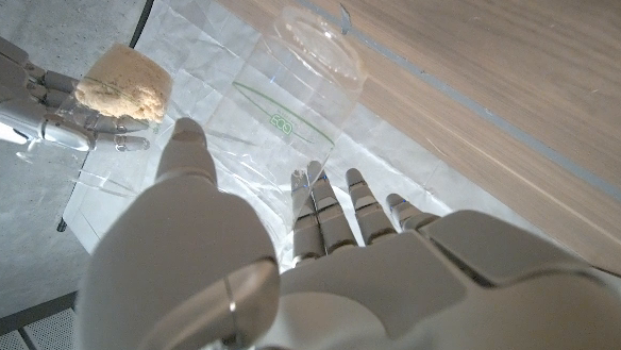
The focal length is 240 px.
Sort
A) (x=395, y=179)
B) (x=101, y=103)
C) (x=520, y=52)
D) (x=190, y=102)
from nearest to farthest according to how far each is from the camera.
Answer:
(x=520, y=52) → (x=101, y=103) → (x=395, y=179) → (x=190, y=102)

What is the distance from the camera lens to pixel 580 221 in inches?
12.62

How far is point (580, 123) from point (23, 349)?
182.2 cm

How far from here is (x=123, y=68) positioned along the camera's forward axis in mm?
223

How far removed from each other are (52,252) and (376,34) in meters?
1.542

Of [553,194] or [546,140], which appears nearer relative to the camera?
[546,140]

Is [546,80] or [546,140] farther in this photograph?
[546,140]

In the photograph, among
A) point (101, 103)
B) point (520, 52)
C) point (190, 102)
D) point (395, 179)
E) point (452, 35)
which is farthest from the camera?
point (190, 102)

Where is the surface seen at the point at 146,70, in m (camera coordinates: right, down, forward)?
(-0.163, -0.094, 0.234)

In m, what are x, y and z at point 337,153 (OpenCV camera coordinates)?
(0.063, -0.045, 0.564)

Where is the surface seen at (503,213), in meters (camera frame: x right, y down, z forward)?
(0.377, 0.070, 0.475)

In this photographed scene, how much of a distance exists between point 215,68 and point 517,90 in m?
0.678

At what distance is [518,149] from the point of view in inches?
10.69

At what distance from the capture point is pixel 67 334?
1.091m

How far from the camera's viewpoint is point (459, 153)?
15.95 inches

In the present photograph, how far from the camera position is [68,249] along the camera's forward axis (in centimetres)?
108.4

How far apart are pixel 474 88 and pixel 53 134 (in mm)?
370

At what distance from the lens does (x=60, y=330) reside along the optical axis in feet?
3.567

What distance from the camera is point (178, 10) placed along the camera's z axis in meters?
0.722

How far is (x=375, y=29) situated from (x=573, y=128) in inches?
7.29

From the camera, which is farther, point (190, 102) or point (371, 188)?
point (190, 102)

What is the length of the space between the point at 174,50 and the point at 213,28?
14.2 centimetres

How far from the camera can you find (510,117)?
9.17 inches
